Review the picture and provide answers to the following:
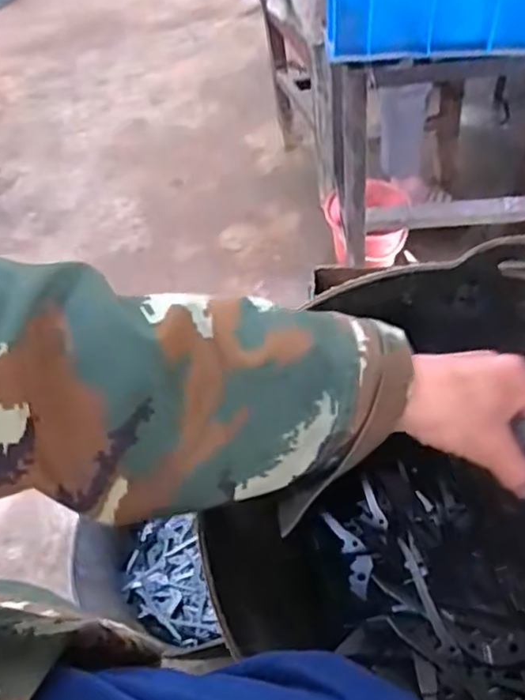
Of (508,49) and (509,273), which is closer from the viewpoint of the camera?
(509,273)

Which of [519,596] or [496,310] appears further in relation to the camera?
[496,310]

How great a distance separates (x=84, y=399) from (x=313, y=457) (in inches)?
5.11

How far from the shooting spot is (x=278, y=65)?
1940mm

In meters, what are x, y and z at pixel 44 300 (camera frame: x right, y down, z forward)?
(-0.098, -0.020, 0.305)

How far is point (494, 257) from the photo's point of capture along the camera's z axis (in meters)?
0.452

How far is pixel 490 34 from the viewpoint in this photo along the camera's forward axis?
3.479 ft

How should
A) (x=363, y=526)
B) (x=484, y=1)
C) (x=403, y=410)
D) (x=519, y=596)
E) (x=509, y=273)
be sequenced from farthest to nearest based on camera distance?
(x=484, y=1)
(x=363, y=526)
(x=509, y=273)
(x=519, y=596)
(x=403, y=410)

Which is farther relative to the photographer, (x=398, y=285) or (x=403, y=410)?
(x=398, y=285)

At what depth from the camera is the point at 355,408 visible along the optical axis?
0.350 meters

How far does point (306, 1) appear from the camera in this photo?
149.8cm

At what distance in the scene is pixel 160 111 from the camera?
2.538m

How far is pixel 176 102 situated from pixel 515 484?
2391 millimetres

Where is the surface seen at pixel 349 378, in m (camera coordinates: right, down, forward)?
(0.049, 0.017, 0.351)

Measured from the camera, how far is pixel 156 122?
258.3 cm

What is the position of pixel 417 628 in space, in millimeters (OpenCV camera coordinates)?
(108, 194, 409)

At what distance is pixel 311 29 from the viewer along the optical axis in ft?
5.090

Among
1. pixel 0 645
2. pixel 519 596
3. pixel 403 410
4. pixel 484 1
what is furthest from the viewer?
pixel 484 1

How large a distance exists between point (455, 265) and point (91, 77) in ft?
8.386

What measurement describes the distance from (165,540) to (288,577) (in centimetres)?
77.1

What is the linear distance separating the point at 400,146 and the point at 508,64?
761 millimetres

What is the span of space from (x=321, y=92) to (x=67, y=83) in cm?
140.8

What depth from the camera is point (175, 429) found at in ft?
1.087
